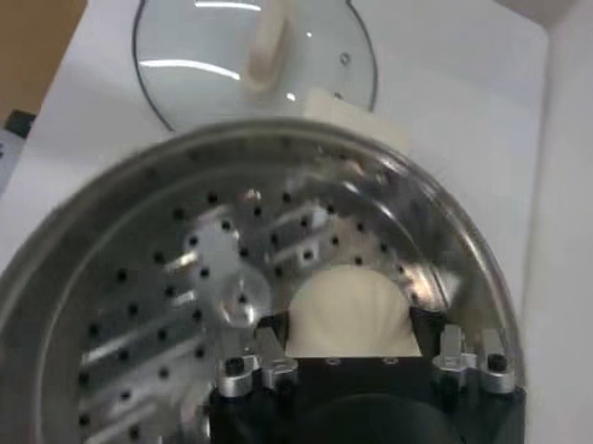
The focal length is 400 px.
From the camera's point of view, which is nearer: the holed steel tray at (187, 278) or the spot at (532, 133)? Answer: the holed steel tray at (187, 278)
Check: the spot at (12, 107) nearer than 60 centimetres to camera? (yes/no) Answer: no
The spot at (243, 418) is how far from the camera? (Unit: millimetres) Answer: 135 millimetres
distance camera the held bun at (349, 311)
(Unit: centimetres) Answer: 22.2 centimetres
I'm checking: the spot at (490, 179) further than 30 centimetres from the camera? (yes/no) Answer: yes
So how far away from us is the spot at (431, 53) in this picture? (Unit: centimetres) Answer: 54.1 centimetres
